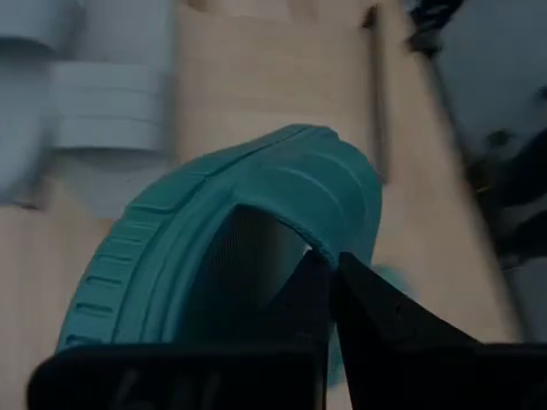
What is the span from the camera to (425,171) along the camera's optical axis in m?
0.545

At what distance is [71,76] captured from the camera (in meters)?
0.324

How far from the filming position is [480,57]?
1826mm

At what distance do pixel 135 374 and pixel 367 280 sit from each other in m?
0.057

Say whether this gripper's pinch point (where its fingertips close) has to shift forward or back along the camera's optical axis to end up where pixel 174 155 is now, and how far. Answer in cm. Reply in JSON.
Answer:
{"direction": "forward", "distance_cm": 24.9}

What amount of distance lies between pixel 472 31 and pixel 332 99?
1949mm

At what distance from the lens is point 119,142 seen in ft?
0.996

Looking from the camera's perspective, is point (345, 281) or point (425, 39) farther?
point (425, 39)

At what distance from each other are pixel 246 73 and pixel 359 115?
0.418ft

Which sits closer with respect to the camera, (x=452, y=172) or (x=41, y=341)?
(x=41, y=341)

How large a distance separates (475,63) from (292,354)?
218.1 cm

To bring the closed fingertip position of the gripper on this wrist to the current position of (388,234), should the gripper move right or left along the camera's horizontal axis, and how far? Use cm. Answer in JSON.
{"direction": "right", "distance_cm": 14.4}

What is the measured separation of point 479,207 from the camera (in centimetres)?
51.6

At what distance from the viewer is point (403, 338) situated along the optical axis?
0.057 meters

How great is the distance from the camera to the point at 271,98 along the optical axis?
38.6 centimetres

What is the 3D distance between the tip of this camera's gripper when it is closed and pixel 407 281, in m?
0.427

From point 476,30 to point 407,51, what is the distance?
1667 mm

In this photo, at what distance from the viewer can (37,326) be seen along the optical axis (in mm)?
439

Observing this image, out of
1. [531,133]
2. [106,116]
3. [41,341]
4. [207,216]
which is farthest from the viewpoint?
[531,133]

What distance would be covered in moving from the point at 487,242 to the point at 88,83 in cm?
53.3

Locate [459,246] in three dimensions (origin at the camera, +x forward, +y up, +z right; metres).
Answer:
(0.515, -0.060, 0.269)

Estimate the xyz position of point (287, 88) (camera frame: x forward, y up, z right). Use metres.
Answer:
(0.391, 0.123, 0.016)

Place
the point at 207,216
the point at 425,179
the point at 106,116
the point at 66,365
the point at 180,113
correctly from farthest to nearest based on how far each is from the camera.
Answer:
the point at 425,179 → the point at 180,113 → the point at 106,116 → the point at 207,216 → the point at 66,365

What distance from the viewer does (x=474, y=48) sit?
1838mm

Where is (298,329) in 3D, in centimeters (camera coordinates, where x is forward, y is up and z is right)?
(6.2, -2.1, 0.4)

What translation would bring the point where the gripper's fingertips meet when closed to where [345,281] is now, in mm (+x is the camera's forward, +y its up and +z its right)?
(-26, 3, -1)

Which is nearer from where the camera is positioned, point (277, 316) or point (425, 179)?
point (277, 316)
